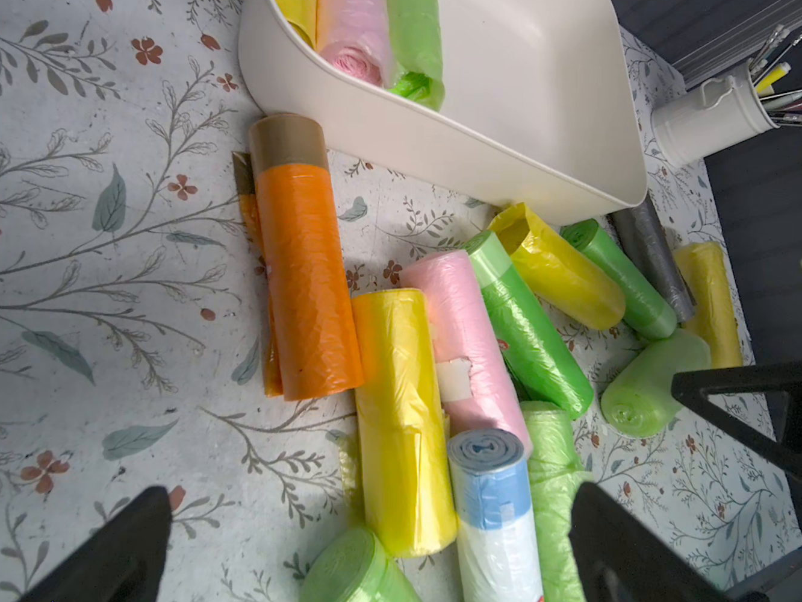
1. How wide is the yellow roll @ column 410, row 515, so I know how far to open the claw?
Best guess: 1.8 inches.
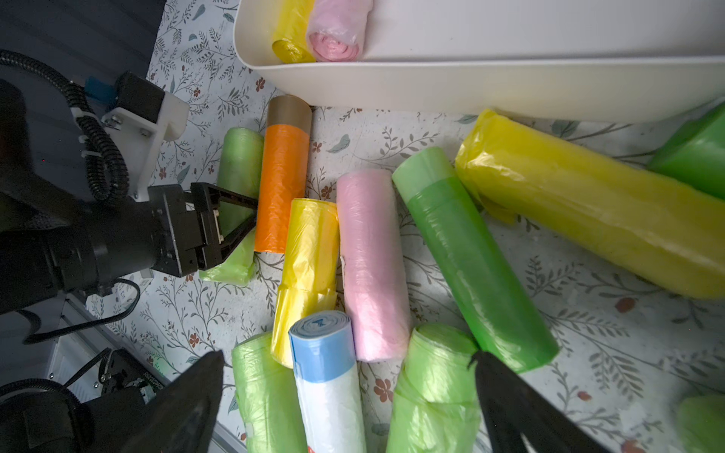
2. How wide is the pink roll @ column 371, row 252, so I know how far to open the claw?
Best guess: 1.8 inches.
